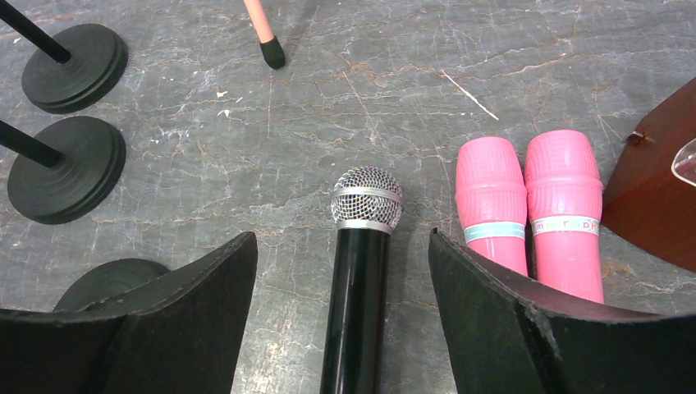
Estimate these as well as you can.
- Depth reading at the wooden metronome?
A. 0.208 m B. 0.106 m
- A. 0.208 m
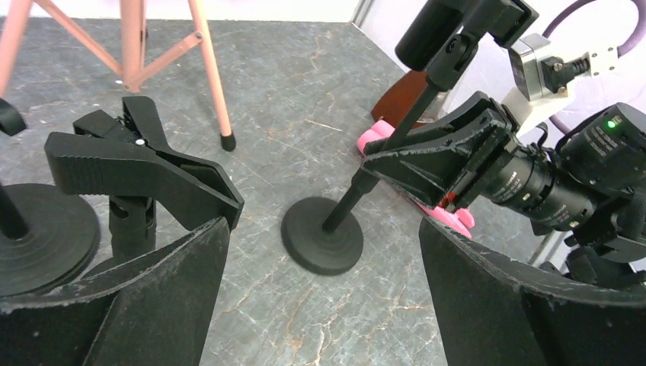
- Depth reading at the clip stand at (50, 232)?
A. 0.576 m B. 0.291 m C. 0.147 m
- B. 0.291 m
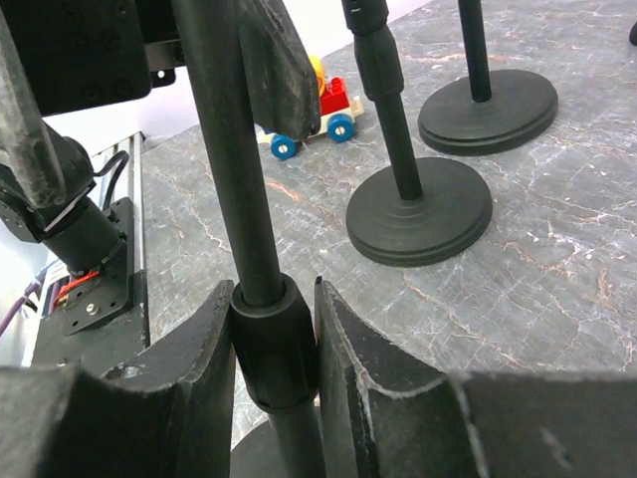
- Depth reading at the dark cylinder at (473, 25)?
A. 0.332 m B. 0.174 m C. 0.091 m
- A. 0.332 m
